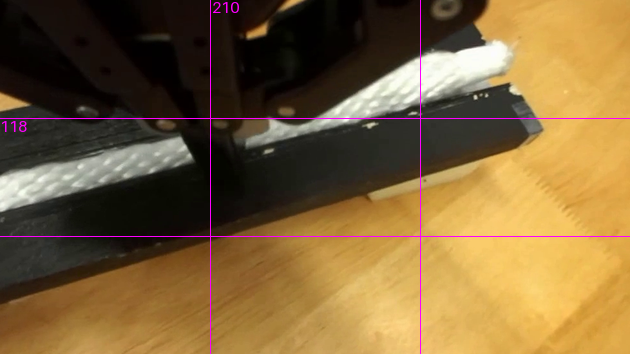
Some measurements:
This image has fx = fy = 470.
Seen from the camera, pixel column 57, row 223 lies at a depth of 158 mm.
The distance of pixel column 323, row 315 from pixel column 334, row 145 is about 81 mm.
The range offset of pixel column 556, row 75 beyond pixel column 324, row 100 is 186 mm.
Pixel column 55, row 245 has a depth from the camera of 155 mm.
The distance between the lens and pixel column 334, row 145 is 188 mm.
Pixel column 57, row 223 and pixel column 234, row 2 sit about 115 mm from each other.
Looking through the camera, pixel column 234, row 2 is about 82 mm away.
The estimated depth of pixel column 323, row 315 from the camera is 215 mm.
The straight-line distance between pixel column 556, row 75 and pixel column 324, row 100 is 242 mm.
